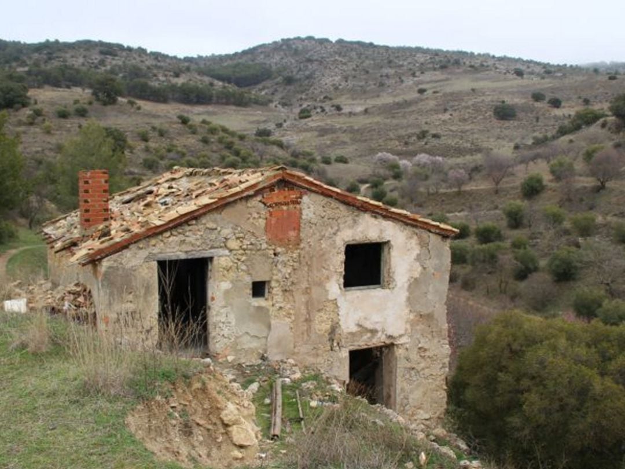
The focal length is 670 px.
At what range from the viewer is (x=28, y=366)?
6625 millimetres

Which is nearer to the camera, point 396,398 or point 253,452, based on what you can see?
point 253,452

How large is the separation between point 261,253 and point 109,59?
244 ft

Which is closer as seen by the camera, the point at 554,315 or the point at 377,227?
the point at 377,227

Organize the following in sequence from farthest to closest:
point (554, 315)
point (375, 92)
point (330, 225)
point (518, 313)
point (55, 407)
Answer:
point (375, 92) > point (554, 315) > point (518, 313) > point (330, 225) > point (55, 407)

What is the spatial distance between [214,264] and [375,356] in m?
4.25

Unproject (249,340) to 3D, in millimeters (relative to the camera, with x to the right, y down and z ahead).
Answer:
(-948, 1594, 10062)

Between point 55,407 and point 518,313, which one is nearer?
point 55,407

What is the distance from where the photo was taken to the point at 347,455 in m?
5.46

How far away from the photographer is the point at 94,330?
7.92 m

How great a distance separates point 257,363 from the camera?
33.1ft

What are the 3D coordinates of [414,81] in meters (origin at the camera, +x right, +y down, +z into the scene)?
(11.25, -16.96, 73.88)

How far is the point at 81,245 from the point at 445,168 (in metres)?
34.9

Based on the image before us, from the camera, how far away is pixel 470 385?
40.3 feet

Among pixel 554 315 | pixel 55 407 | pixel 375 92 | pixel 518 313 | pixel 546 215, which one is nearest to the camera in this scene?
pixel 55 407

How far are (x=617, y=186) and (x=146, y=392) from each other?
3171 cm

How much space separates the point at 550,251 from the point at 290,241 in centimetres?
2162

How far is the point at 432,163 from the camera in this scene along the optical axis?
4416 cm

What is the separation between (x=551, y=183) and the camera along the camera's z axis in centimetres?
3584

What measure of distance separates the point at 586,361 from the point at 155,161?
97.5ft

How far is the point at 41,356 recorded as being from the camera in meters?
6.88

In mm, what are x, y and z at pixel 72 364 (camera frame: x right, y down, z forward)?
(-2361, 1279, 6562)

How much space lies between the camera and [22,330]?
7488mm
